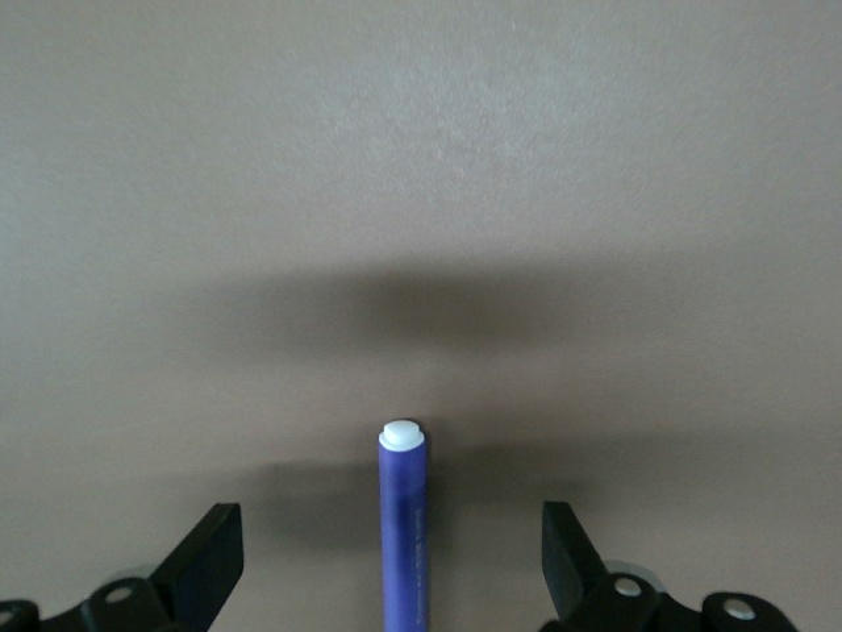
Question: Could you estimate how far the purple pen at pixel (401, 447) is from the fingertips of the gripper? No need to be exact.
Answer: 2cm.

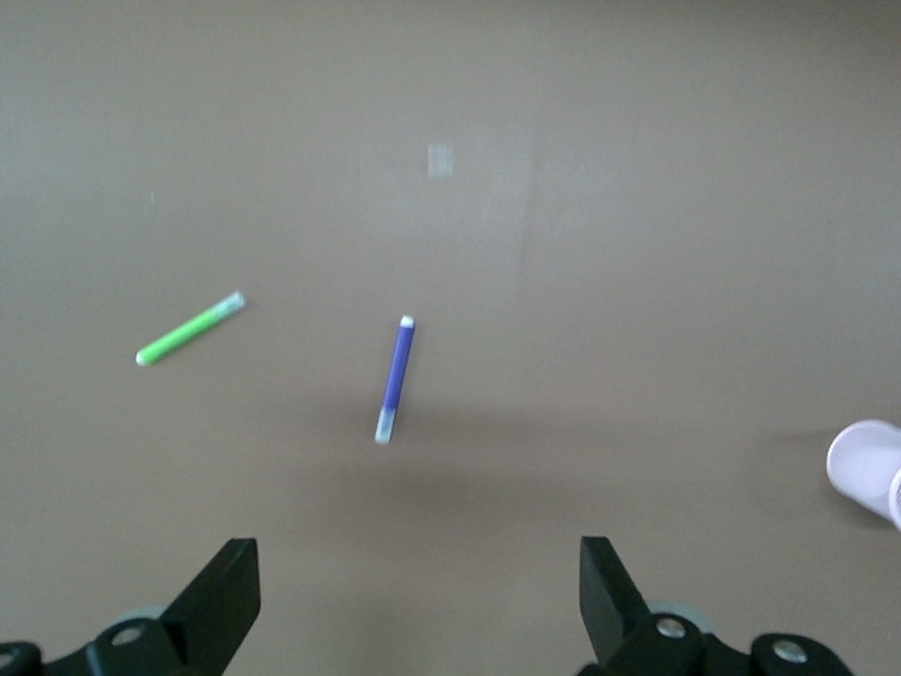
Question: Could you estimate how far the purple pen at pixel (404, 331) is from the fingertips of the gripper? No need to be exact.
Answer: 41cm.

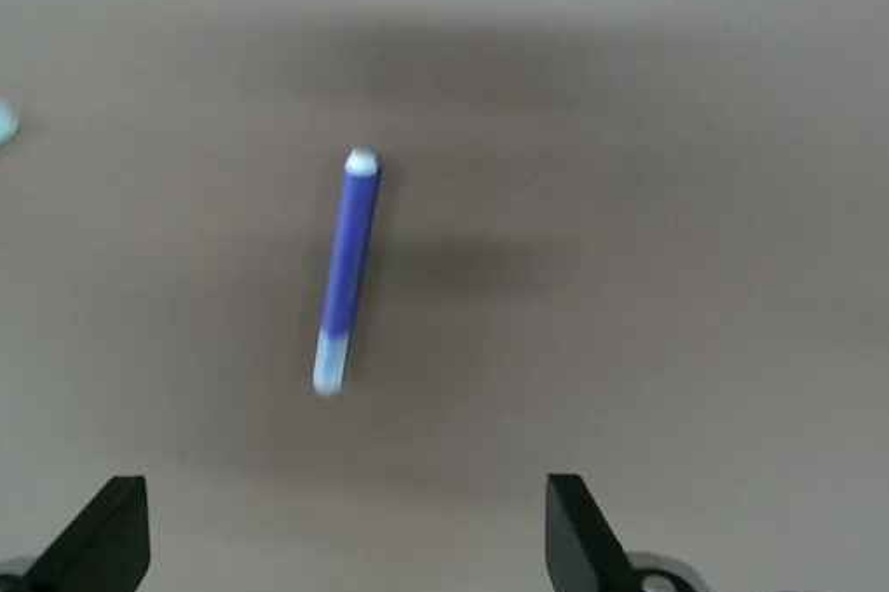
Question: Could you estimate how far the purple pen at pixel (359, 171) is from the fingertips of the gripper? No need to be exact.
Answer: 17cm.

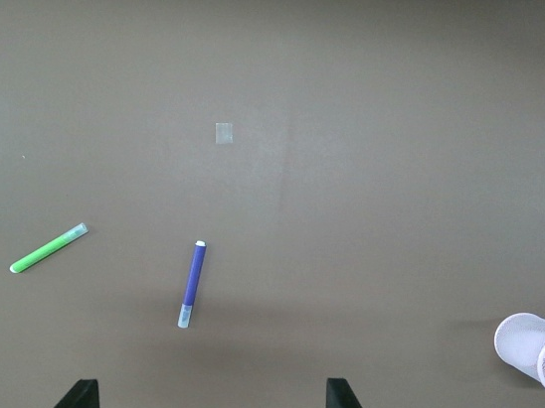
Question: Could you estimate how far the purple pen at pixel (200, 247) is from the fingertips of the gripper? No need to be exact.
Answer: 41cm.

